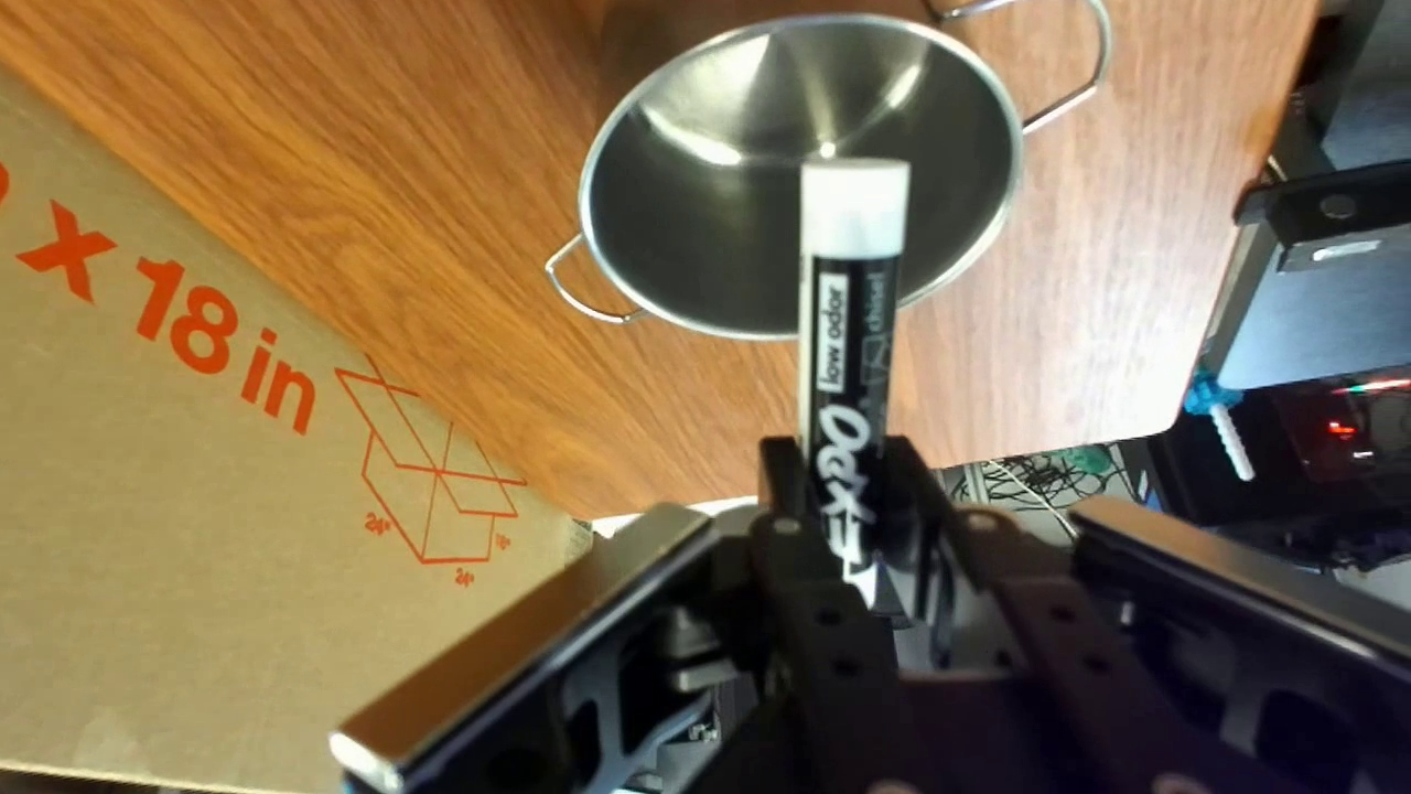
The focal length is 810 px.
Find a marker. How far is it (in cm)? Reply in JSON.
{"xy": [850, 189], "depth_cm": 13.4}
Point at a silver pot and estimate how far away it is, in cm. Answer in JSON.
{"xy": [796, 89], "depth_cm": 21.7}
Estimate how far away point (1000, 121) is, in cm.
16.1
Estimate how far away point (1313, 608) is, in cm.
9.9
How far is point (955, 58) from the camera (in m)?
0.153
